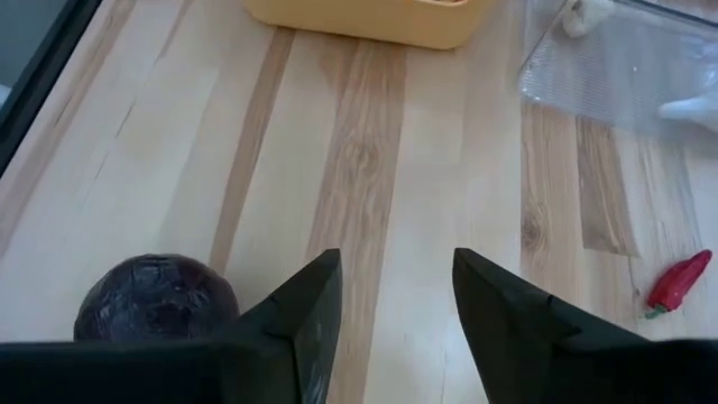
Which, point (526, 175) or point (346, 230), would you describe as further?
point (526, 175)

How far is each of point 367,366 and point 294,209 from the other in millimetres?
101

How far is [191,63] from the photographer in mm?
256

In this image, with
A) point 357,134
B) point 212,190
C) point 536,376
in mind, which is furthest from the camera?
point 357,134

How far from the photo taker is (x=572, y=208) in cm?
24.8

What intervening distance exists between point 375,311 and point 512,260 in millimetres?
93

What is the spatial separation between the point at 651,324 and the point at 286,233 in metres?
0.233

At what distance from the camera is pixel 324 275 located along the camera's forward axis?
85mm

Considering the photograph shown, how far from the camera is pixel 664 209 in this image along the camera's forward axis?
0.841ft

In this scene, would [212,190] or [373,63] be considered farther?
[373,63]

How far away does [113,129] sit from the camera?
0.761 ft

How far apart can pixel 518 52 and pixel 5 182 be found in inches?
14.31

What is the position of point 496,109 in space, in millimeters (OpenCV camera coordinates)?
(99, -70, 271)

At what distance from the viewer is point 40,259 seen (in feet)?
0.658

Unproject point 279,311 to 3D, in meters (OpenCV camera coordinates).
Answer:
(-0.016, 0.020, 0.068)

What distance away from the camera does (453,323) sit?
21.3 centimetres

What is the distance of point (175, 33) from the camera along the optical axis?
263 mm

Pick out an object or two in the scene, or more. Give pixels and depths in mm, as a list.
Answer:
- dark purple round (156,297): 151 mm
